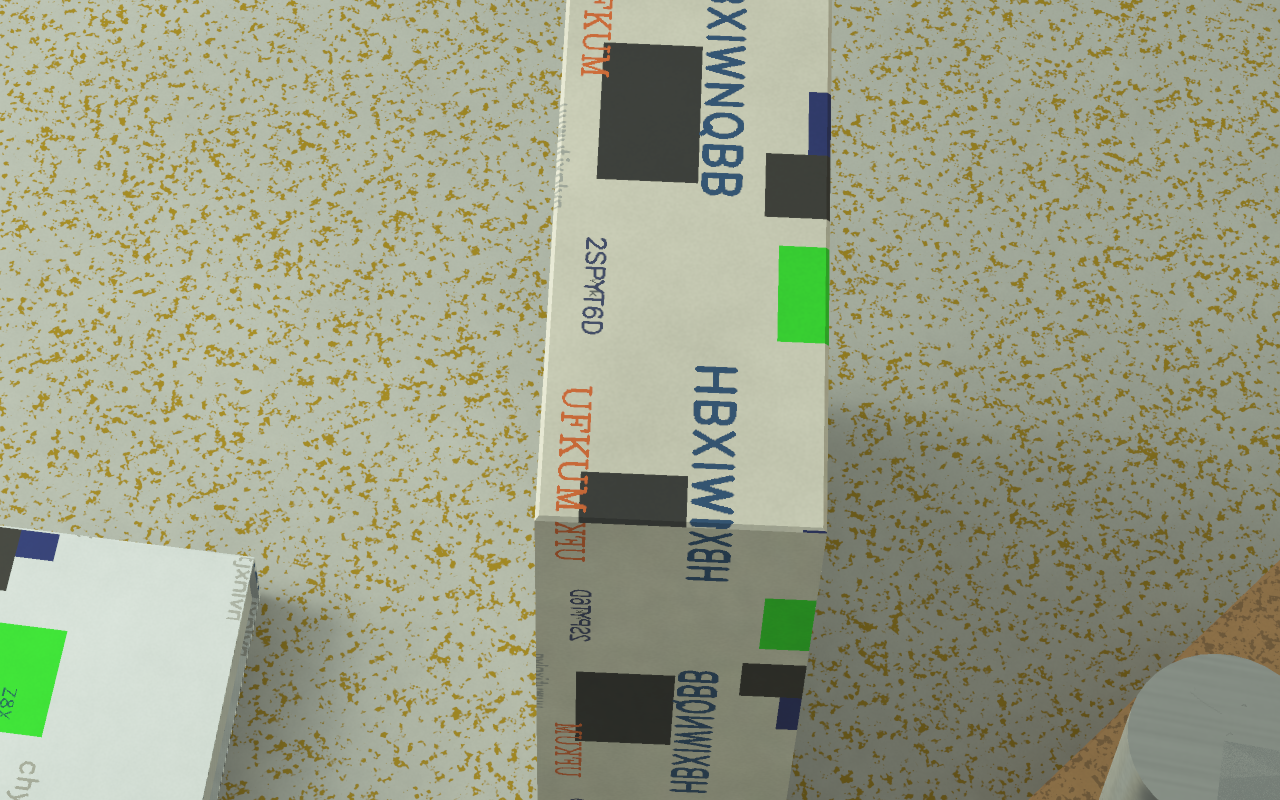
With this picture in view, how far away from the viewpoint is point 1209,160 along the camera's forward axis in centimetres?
102.9

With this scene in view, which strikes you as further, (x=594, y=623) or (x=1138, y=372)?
(x=1138, y=372)

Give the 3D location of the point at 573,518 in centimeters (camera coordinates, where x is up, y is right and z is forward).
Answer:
(-2.3, -1.3, 62.3)

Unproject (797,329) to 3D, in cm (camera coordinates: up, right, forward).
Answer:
(1.4, 3.1, 64.6)

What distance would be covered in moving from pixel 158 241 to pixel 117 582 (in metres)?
0.132

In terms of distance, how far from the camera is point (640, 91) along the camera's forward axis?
0.674 m

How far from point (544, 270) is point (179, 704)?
188mm

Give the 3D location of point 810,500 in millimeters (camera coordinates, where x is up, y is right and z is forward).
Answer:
(-19, 33, 626)

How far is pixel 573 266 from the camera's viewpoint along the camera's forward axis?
2.140 feet

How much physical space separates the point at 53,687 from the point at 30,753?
0.067ft

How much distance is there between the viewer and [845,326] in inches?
39.14

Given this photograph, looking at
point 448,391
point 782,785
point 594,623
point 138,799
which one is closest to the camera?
point 594,623

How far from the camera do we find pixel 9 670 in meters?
0.903

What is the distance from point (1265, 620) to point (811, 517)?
292 mm

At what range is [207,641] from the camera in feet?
2.981

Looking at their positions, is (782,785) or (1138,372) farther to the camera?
(1138,372)

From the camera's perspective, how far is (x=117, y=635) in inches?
35.79

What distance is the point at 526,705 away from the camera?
927mm

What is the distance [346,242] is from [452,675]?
0.498 feet

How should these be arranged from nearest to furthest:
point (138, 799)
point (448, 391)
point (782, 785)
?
point (782, 785), point (138, 799), point (448, 391)

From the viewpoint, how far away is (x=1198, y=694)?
375 mm

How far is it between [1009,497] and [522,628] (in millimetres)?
150

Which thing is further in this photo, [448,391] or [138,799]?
[448,391]
